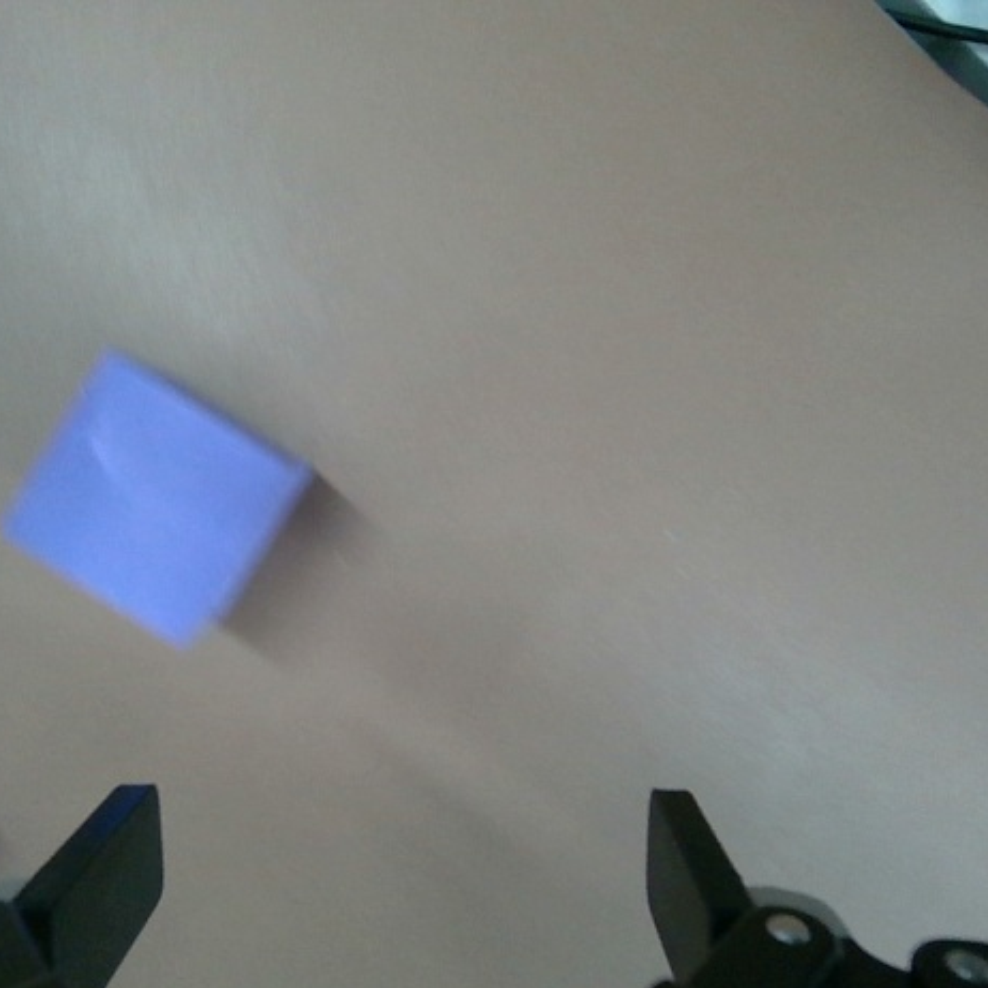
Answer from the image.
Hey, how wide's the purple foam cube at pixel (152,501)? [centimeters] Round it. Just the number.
6

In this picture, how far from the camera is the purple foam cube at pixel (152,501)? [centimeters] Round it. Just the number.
23

